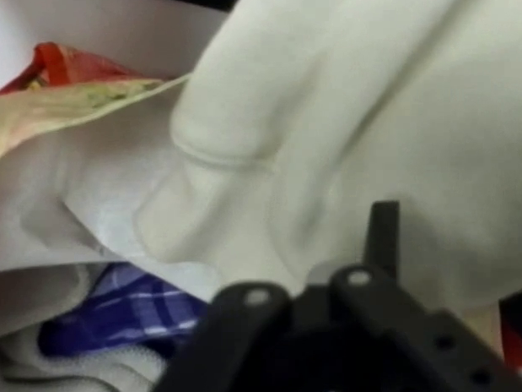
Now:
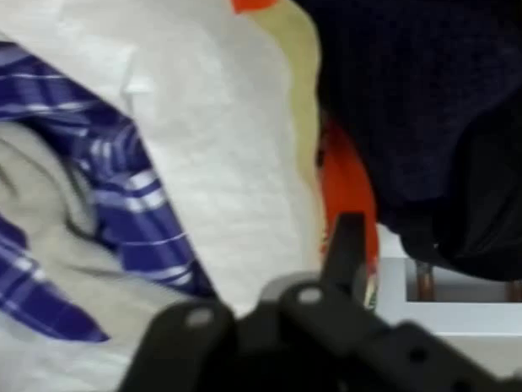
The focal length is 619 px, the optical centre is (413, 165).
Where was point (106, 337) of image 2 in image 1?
out of view
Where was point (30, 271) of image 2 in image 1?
out of view
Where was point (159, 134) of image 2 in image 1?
hidden
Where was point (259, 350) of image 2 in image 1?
on the gripper
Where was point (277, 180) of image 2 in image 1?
out of view
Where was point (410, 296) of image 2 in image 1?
out of view
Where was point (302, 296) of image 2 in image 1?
on the gripper
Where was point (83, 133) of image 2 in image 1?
hidden
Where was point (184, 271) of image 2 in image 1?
out of view
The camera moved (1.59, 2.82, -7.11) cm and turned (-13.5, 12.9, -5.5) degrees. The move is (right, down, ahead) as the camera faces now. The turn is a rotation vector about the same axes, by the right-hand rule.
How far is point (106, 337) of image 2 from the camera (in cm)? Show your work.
Match in image 1: out of view, so can't triangulate
Depth ≈ 41.9 cm
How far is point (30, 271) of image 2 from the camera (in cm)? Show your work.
Match in image 1: out of view, so can't triangulate
Depth ≈ 40.8 cm
